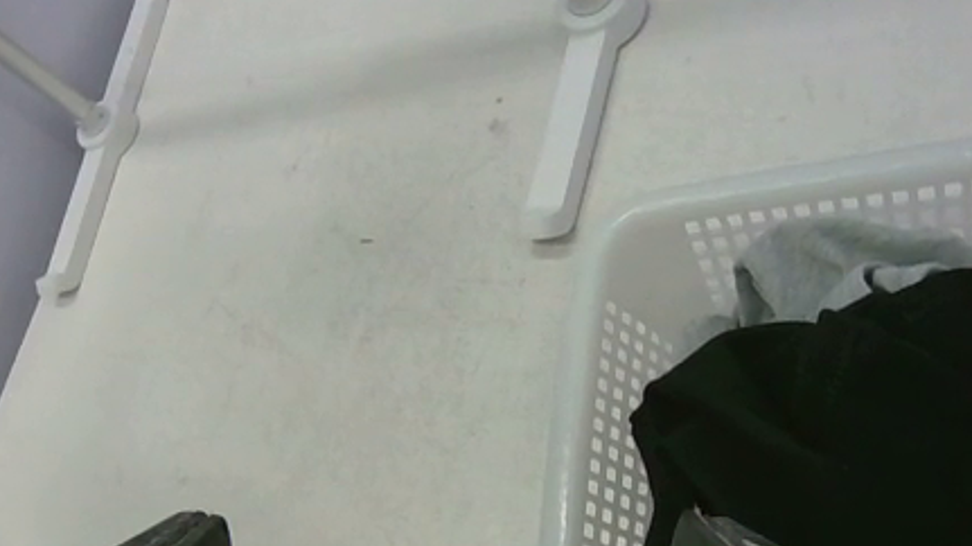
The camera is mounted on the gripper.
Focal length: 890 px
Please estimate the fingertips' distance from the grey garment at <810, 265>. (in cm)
~29.8 cm
